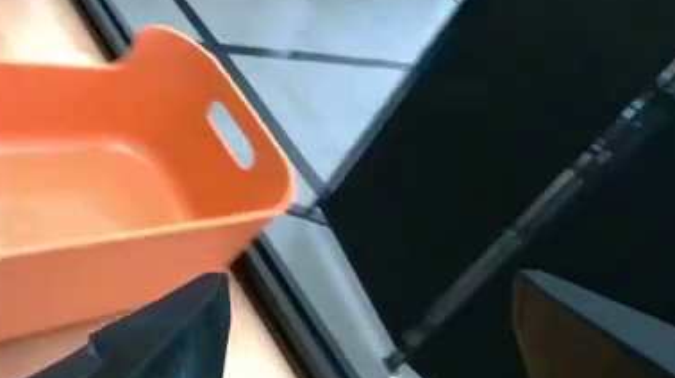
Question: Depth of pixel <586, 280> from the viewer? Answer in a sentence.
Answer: Pixel <586, 280> has a depth from the camera of 1.166 metres.

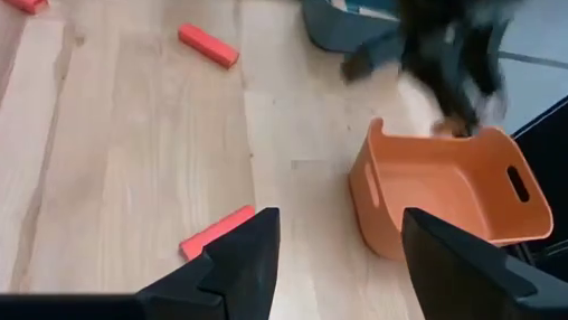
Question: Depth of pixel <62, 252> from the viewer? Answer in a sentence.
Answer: Pixel <62, 252> has a depth from the camera of 0.308 metres.

